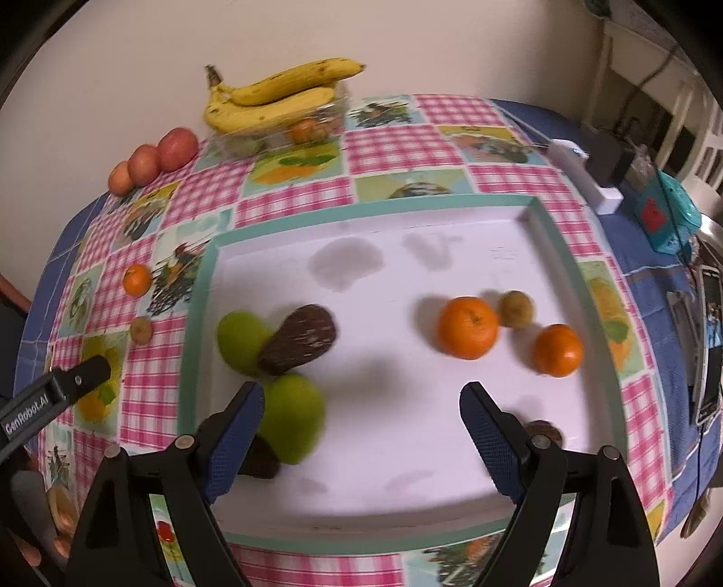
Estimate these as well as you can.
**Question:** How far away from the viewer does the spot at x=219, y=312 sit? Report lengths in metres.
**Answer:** About 0.209 m.

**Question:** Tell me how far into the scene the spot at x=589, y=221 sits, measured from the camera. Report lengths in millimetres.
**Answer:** About 209 mm.

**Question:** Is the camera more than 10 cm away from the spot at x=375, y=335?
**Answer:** Yes.

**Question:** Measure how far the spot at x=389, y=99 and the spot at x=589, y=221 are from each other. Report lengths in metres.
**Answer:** About 0.347 m.

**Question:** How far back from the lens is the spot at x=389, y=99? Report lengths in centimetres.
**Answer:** About 35.3 cm.

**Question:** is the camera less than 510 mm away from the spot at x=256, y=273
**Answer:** Yes.

